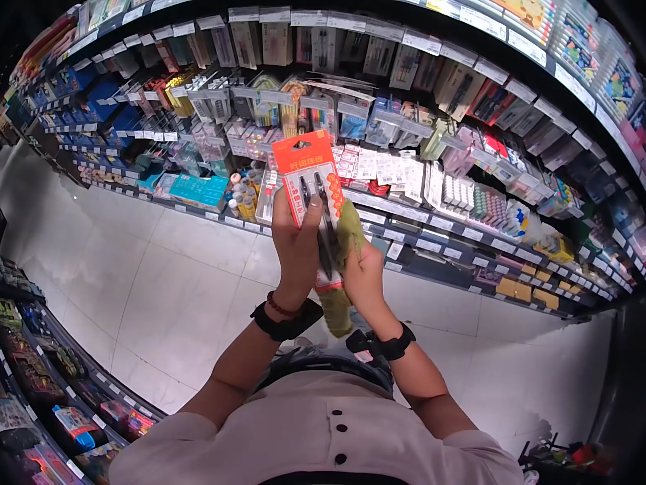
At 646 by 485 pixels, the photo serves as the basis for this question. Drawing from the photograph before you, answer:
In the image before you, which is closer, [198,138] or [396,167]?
[396,167]

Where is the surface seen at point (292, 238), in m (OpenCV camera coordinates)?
(-0.036, -0.005, 0.288)

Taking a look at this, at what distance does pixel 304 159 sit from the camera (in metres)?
0.285

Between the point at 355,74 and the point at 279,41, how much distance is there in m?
0.299

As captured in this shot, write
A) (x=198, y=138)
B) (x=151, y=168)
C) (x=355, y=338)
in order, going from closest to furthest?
1. (x=355, y=338)
2. (x=198, y=138)
3. (x=151, y=168)

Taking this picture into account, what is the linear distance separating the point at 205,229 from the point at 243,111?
93.5cm

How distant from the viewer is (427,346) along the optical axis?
1345 mm

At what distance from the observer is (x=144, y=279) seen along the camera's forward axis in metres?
1.375

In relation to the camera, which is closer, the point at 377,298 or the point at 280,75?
the point at 377,298

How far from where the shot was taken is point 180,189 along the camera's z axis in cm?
131.2

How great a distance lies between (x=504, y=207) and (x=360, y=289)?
2.948ft

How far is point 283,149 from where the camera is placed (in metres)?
0.277

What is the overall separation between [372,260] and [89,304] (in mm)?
2047

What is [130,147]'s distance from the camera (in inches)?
42.76

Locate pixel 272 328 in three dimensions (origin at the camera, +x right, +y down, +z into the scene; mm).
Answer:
(-65, 111, 302)

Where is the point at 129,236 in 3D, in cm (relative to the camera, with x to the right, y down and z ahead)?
(-147.8, -4.6, 146.9)

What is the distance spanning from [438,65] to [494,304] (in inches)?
57.61

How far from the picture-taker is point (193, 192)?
130.7 cm

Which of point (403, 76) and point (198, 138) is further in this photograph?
point (198, 138)

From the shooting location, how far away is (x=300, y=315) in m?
0.336

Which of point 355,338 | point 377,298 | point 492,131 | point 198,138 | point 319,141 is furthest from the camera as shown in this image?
point 198,138

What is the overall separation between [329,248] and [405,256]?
3.632 feet

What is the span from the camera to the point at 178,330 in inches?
51.32
